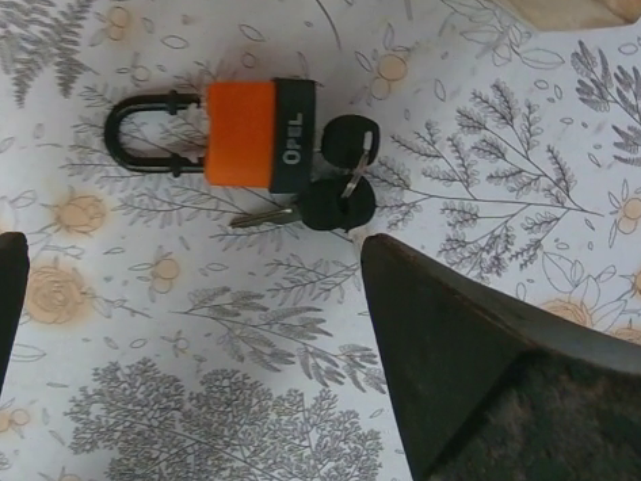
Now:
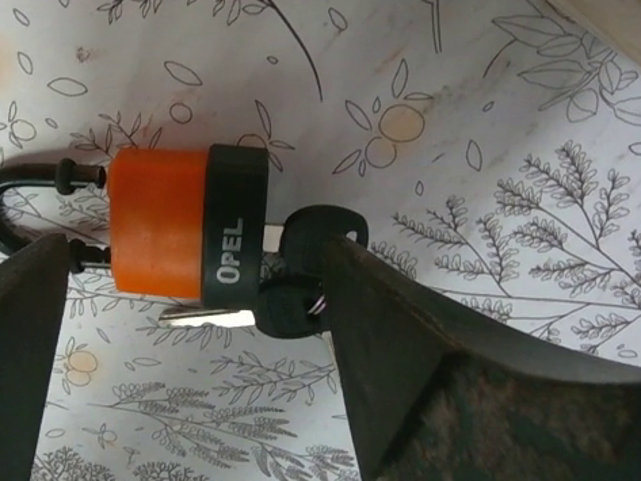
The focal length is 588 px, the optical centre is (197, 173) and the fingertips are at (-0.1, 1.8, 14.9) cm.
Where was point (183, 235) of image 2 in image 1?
[259, 138]
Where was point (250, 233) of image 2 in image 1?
[306, 125]
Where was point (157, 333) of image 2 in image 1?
[226, 240]
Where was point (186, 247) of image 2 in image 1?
[261, 146]
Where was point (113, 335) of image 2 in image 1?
[192, 242]
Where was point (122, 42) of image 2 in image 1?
[213, 12]
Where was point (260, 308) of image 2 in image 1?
[307, 199]
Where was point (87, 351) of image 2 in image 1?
[171, 259]
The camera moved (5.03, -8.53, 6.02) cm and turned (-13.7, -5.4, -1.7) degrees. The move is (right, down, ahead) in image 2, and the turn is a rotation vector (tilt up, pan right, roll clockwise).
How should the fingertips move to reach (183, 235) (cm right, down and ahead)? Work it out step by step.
In image 1: (259, 138)
Lens distortion: small
With the camera's turn undone = (259, 138) rotated by (13.7, 5.4, 1.7) degrees = (323, -7)
Disparity in y = -7 - 235 = -242 px
Pixels from centre = -7 - 173 = -180 px
Depth = (focal length · move down - pixels from centre · move ahead) / disparity = (588 · (-8.53) - (-180) · 6.02) / (-242) = (-5015.64 - (-1083.6)) / (-242) = -3932.04 / (-242) = 16.2 cm
Right of the camera = (x - centre x) · depth / focal length = (183 - 197) · 16.2 / 588 = -0.4 cm
Down from the camera = (y - centre y) · depth / focal length = (235 - 173) · 16.2 / 588 = 1.7 cm
From the fingertips = (right, down, depth) - fingertips = (-0.4, 1.7, 16.2) - (-0.1, 1.8, 14.9) = (-0.3, -0.1, 1.3) cm
Between the fingers? maybe
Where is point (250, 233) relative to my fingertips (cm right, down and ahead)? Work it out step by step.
In image 1: (306, 125)
Lens distortion: small
With the camera's turn undone = (306, 125) rotated by (13.7, 5.4, 1.7) degrees = (376, -21)
Disparity in y = -21 - 233 = -254 px
Pixels from centre = -21 - 173 = -194 px
Depth = (focal length · move down - pixels from centre · move ahead) / disparity = (588 · (-8.53) - (-194) · 6.02) / (-254) = (-5015.64 - (-1167.88)) / (-254) = -3847.76 / (-254) = 15.1 cm
Right of the camera = (x - centre x) · depth / focal length = (250 - 197) · 15.1 / 588 = 1.4 cm
Down from the camera = (y - centre y) · depth / focal length = (233 - 173) · 15.1 / 588 = 1.5 cm
From the fingertips = (right, down, depth) - fingertips = (1.4, 1.5, 15.1) - (-0.1, 1.8, 14.9) = (1.5, -0.3, 0.2) cm
Between the fingers? yes
